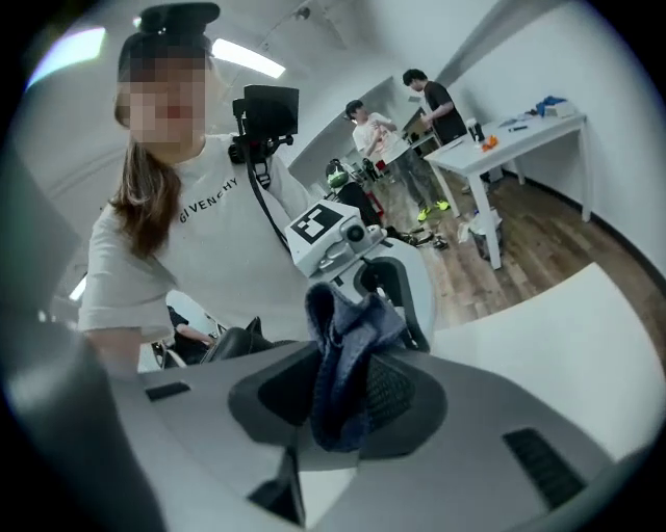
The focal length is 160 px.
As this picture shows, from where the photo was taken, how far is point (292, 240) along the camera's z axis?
177mm

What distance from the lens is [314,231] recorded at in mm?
173

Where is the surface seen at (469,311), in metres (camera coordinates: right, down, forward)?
(0.897, 0.317, 0.854)

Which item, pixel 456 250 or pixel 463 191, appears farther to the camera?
pixel 463 191

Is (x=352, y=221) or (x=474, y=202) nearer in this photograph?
(x=352, y=221)

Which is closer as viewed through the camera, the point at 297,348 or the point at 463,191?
the point at 297,348

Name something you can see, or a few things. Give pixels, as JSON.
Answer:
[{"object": "cloth", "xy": [349, 338]}]

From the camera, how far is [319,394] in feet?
0.258

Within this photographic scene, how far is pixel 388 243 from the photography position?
0.506 feet

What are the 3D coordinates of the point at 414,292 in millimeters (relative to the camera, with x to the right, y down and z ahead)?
(57, 21, 107)

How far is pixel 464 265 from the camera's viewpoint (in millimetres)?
1118

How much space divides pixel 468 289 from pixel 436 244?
0.655m

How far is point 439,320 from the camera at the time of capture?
0.972 m

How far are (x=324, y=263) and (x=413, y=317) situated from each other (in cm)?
10.2

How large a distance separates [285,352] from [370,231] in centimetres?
13.6

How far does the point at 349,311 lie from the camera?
8.5 centimetres

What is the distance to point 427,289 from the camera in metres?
0.106

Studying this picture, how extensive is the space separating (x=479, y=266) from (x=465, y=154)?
0.841 metres
